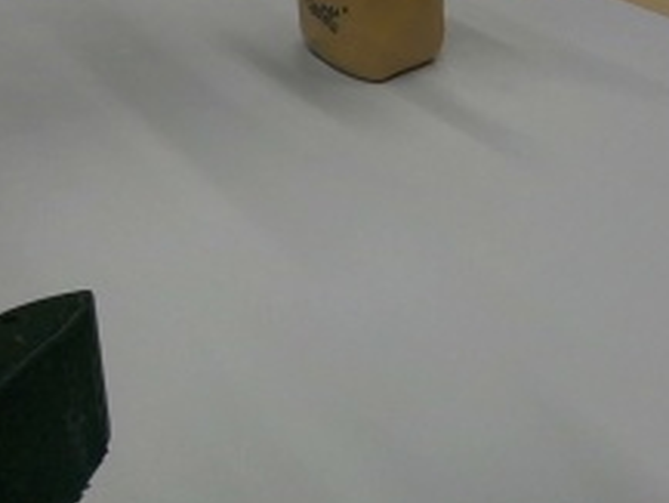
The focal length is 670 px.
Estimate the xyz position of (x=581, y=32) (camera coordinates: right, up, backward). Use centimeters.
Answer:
(14.9, 13.2, -40.0)

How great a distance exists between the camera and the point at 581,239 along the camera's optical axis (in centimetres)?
26.5

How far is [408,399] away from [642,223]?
132mm

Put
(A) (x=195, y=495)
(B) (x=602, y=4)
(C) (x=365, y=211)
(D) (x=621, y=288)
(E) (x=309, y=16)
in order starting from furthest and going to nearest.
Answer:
1. (B) (x=602, y=4)
2. (E) (x=309, y=16)
3. (C) (x=365, y=211)
4. (D) (x=621, y=288)
5. (A) (x=195, y=495)

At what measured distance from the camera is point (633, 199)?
282 millimetres

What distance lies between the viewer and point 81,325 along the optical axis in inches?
3.42

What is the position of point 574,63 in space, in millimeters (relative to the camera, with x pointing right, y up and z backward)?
(135, 105, -371)

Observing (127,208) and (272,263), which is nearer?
(272,263)

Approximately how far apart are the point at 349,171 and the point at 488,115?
8.3cm

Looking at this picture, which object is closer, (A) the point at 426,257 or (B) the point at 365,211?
(A) the point at 426,257

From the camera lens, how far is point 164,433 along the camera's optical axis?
0.684 ft

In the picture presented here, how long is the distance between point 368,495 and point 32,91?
29.7 centimetres

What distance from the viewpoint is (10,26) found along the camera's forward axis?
43.6 cm

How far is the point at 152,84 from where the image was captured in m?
0.372

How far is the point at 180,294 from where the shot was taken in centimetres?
25.3

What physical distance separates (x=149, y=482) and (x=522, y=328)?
0.132 metres

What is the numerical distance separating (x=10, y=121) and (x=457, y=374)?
0.266m

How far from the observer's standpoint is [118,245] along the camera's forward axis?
0.276 meters

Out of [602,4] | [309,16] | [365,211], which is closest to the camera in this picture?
[365,211]

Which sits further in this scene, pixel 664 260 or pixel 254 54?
pixel 254 54

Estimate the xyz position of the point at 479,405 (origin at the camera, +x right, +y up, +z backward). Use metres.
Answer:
(0.046, -0.049, -0.209)

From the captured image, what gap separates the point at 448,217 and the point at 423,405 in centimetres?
9.5

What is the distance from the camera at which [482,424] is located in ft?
0.670
